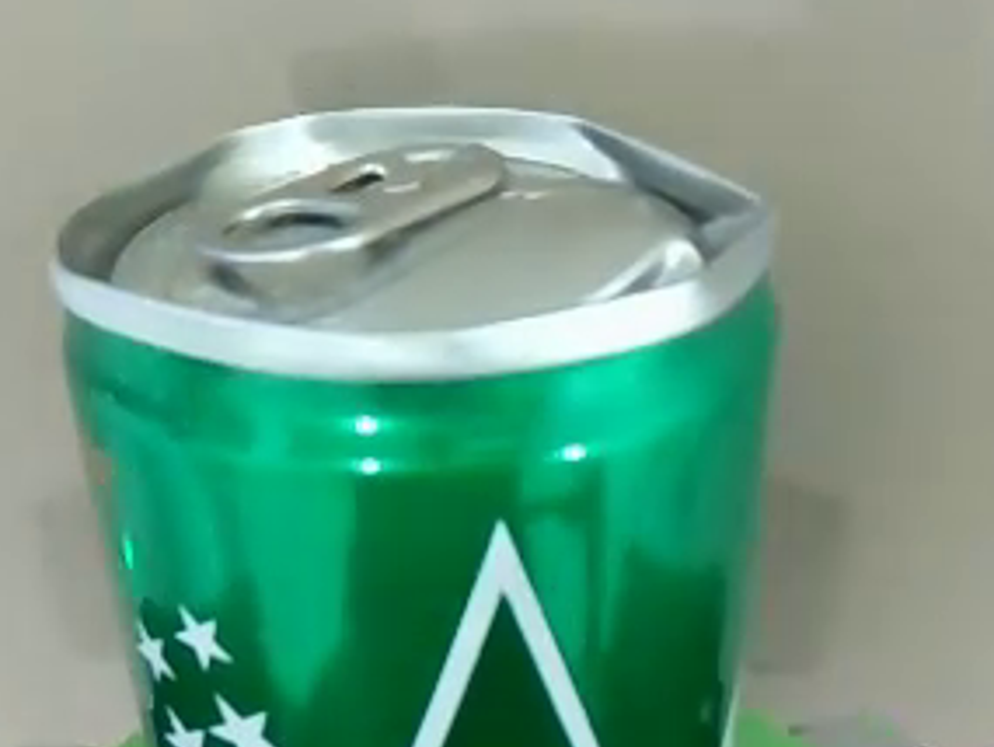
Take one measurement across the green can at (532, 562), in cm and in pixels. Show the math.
Physical size ≈ 4.6 cm
Edge pixels: (119, 593), (755, 546)
Size in pixels = sqrt((755 - 119)^2 + (593 - 546)^2) = 638 px
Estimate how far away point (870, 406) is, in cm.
12.7
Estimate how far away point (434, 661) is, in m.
0.078
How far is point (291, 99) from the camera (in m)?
0.135
